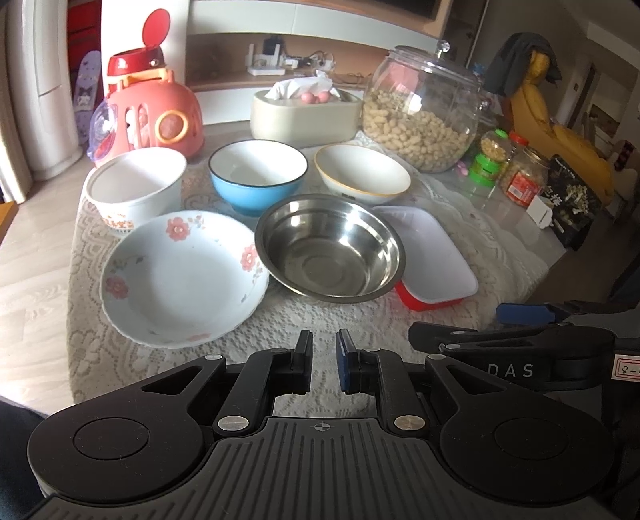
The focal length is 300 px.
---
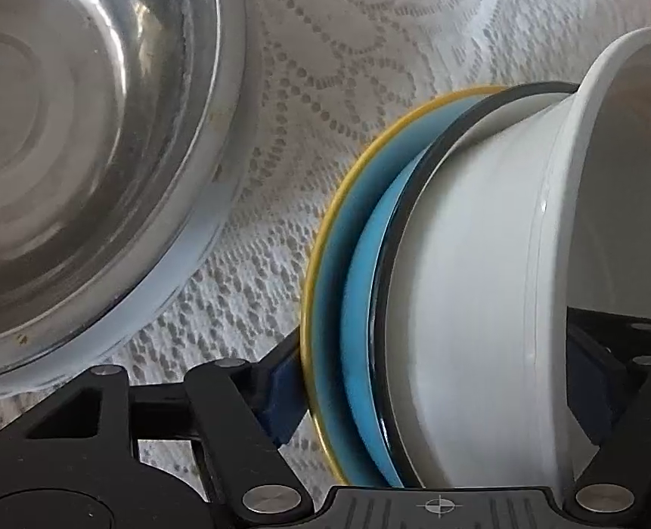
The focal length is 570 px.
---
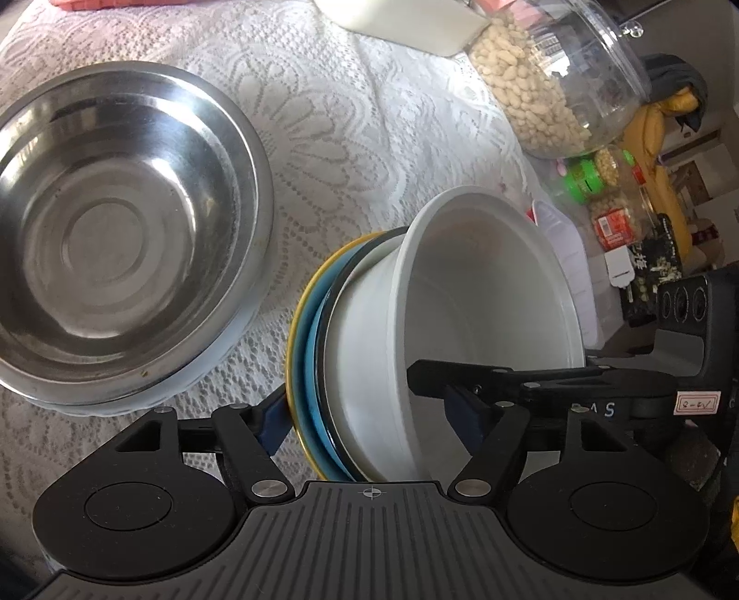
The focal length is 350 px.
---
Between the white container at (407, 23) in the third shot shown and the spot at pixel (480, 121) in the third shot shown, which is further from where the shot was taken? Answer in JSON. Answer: {"estimate": "spot at pixel (480, 121) in the third shot shown"}
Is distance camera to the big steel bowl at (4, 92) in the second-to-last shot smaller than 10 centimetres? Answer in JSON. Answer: {"estimate": false}
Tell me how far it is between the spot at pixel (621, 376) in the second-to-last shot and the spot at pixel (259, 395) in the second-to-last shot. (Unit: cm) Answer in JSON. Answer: {"estimate_cm": 6.8}
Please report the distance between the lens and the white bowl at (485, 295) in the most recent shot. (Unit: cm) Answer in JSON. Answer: {"estimate_cm": 18.3}
